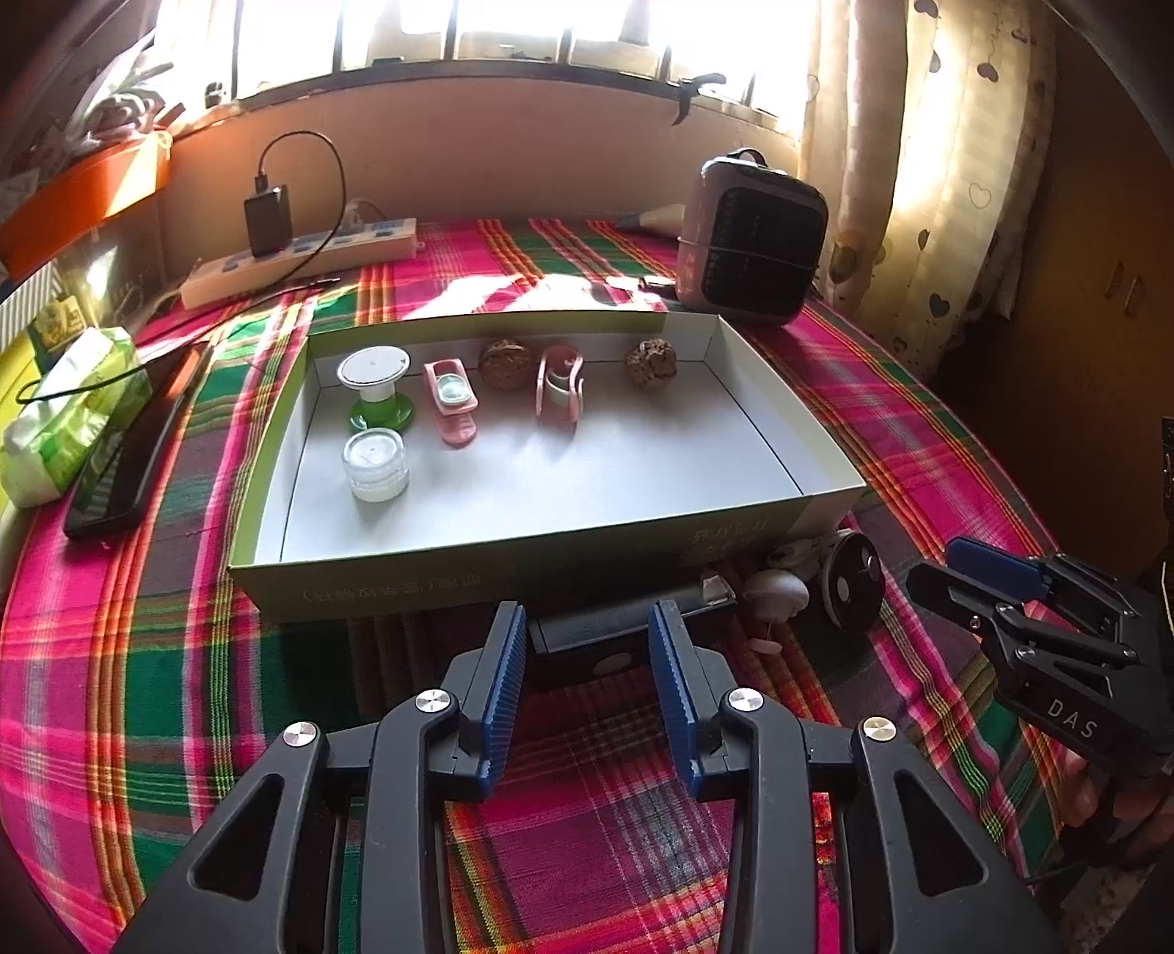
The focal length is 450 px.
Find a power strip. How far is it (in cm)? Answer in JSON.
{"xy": [230, 276], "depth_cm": 28.6}
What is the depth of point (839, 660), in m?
0.152
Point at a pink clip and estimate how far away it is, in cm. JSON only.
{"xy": [450, 389], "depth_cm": 19.0}
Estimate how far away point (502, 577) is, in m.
0.139
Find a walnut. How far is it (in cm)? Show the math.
Position in the image: (650, 362)
Endpoints: (638, 345), (667, 383)
Size in the image = sqrt((667 - 638)**2 + (383 - 345)**2) = 48 px
Real size ~ 2.5 cm
Depth = focal length * real size / size in the image = 450 * 2.5 / 48 = 23.4 cm
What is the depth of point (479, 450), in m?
0.198
